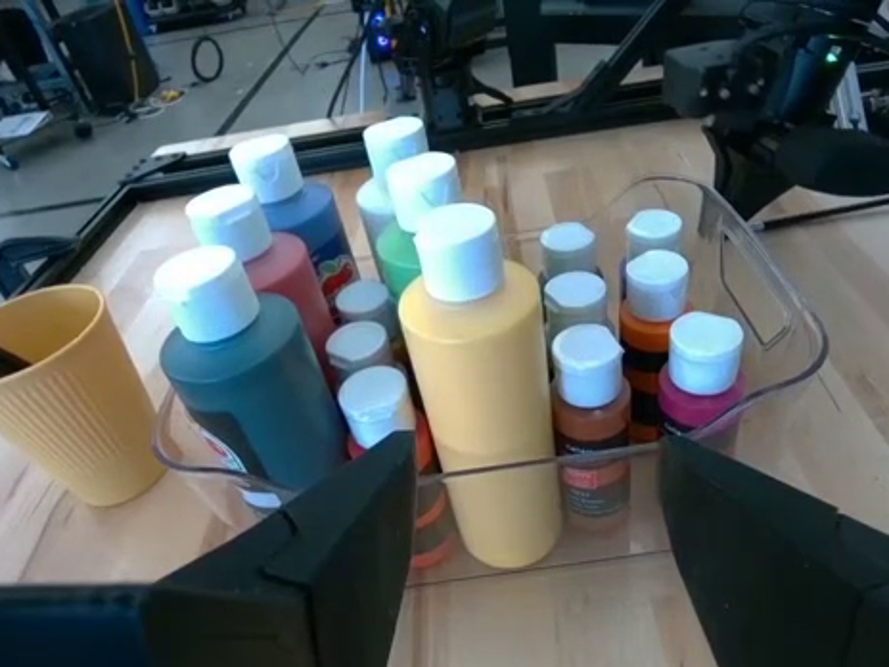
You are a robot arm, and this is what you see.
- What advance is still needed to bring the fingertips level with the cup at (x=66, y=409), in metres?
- 0.176 metres
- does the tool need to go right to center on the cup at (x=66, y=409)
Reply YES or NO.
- NO
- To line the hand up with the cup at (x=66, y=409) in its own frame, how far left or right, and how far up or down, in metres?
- 0.215 metres left; 0.075 metres down
